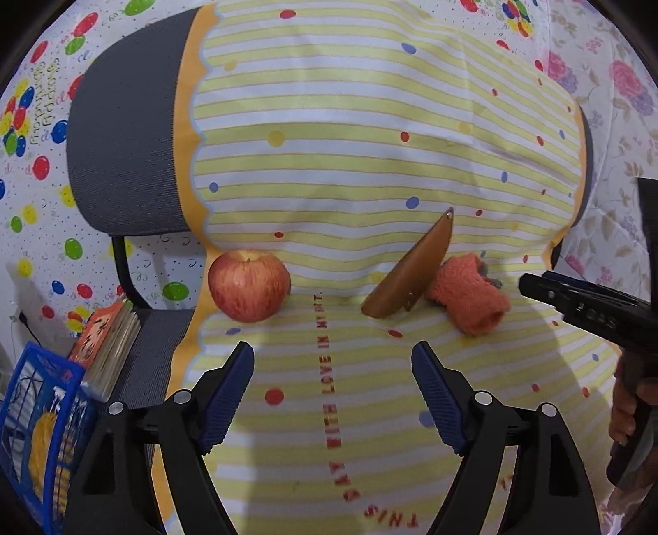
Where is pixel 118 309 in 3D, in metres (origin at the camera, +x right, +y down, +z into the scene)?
(-0.217, 0.029, 0.190)

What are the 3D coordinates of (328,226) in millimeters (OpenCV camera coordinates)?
(-2, -51, 238)

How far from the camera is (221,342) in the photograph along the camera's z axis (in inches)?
8.48

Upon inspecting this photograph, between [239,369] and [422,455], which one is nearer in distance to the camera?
[239,369]

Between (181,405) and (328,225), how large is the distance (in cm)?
20.2

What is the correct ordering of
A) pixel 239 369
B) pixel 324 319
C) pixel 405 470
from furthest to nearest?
pixel 324 319 > pixel 405 470 > pixel 239 369

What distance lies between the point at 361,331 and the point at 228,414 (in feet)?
0.544

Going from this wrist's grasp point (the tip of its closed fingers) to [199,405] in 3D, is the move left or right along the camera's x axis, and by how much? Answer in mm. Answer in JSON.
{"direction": "left", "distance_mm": 44}

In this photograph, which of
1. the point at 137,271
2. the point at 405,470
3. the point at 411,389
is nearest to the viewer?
the point at 405,470

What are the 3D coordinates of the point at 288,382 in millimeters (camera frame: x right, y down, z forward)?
(-34, 81, 188)

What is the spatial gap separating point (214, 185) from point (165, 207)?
6.1 centimetres

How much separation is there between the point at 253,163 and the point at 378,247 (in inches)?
5.87

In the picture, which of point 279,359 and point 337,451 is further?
point 279,359

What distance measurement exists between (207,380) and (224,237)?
0.192m

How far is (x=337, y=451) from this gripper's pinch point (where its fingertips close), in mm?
81

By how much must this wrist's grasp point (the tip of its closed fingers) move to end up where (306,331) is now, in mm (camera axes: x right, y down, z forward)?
(-23, 12, 101)

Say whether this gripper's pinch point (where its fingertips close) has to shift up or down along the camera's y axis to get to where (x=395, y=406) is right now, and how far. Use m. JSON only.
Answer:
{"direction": "down", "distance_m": 0.058}

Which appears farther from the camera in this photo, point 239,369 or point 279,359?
point 279,359

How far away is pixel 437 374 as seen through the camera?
0.279 ft

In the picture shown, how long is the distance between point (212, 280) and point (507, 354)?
0.296m

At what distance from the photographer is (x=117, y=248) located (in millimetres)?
229

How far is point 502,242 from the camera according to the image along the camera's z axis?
0.992 feet

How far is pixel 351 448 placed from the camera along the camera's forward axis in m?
0.143

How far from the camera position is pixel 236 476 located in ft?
0.406

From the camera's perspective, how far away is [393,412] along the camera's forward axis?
6.40 inches

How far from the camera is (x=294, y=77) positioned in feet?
0.526

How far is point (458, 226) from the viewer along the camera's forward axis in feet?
0.867
